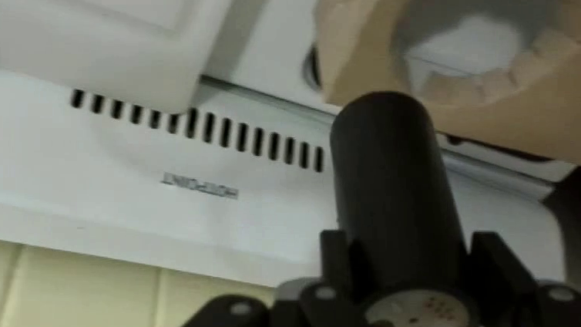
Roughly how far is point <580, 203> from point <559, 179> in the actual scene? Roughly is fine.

5 cm

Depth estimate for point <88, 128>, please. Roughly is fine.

32 cm

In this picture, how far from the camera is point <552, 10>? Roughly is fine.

25 cm

